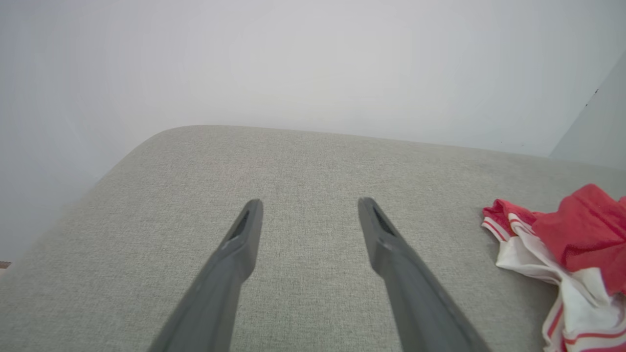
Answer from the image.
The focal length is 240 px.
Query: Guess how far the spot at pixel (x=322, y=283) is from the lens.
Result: 208mm or so.
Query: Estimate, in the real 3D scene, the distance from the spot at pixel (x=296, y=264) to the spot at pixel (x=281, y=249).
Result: Somewhere around 22mm.
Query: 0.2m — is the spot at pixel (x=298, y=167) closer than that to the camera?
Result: No.
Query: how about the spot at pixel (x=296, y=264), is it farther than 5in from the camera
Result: Yes.
